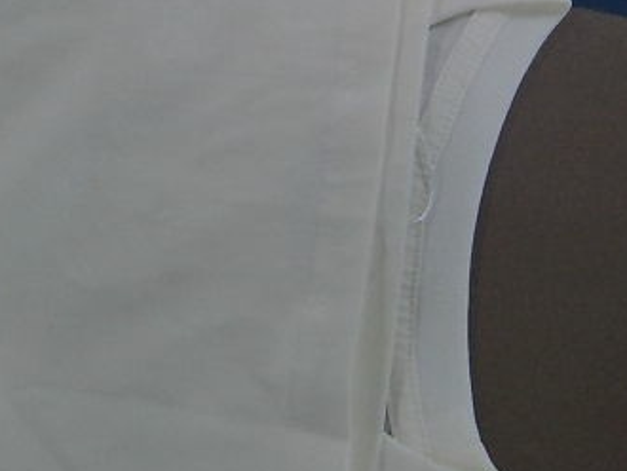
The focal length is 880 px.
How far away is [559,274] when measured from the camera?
1.011ft

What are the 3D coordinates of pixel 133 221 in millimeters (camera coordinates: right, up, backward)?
(-62, 5, -297)

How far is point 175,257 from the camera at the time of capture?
0.297m

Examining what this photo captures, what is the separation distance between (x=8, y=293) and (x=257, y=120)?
4.10 inches

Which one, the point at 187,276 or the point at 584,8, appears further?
the point at 584,8

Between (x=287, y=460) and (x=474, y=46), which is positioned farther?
(x=474, y=46)

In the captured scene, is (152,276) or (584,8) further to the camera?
(584,8)

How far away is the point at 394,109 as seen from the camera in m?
0.308

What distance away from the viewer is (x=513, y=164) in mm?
312

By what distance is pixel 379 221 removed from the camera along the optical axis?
30.4cm

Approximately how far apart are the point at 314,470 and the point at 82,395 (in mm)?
81

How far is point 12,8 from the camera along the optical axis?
0.304 m

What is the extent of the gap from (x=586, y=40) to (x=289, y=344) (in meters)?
0.150

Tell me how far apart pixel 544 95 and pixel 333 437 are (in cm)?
13.9

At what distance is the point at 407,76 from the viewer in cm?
31.0

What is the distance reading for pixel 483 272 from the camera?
1.005 ft

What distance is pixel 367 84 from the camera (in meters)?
0.308

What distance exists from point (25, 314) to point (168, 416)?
0.195 ft

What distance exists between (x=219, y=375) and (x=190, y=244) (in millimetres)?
45

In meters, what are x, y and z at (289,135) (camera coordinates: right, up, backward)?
(-0.008, 0.035, -0.304)

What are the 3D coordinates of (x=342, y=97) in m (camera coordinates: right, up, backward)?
(0.010, 0.048, -0.307)
